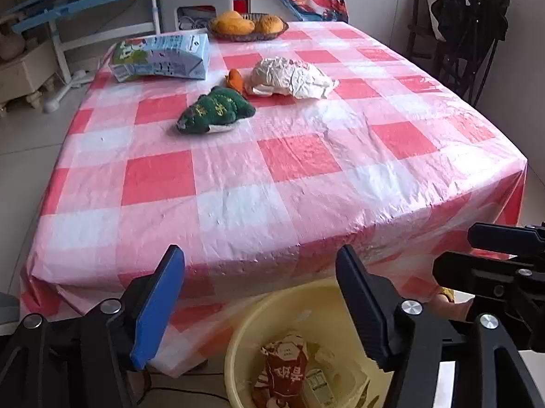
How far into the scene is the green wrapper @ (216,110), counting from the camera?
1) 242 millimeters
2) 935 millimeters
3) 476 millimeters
1)
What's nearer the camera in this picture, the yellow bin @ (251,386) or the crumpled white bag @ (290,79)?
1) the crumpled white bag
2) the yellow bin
1)
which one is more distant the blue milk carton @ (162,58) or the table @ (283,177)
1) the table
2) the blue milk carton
2)
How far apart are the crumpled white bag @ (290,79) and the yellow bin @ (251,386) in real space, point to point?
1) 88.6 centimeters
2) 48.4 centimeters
2)
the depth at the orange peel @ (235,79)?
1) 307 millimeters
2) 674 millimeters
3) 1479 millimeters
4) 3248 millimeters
1)
